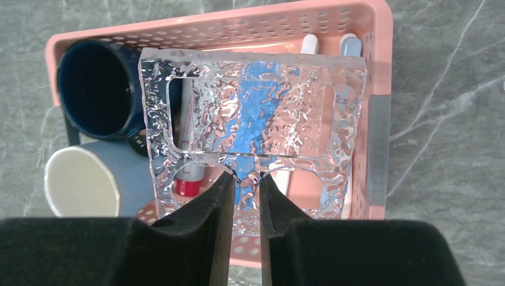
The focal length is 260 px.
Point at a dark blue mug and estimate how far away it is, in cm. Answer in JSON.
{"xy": [97, 74], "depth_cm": 25.2}
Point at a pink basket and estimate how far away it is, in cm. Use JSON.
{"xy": [264, 29], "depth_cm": 22.0}
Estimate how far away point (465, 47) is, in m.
0.224
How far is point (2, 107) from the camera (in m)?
0.385
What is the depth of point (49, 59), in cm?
24.1
